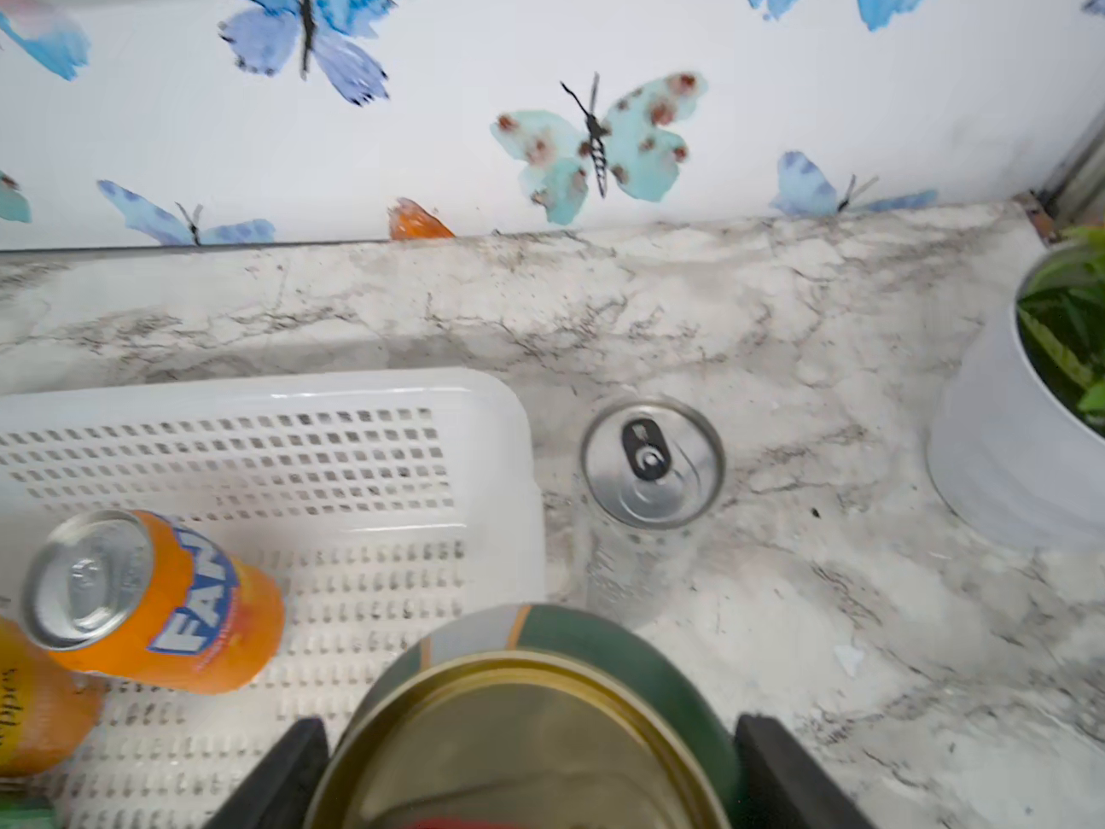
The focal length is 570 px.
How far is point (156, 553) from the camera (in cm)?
23.4
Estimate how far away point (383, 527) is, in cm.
35.5
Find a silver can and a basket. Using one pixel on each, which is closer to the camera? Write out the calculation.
Silver can: at (649, 453), depth: about 21.1 cm
Basket: at (359, 482), depth: about 32.8 cm
Compare the depths: 21.1 < 32.8
Closer: silver can
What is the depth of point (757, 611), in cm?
32.1
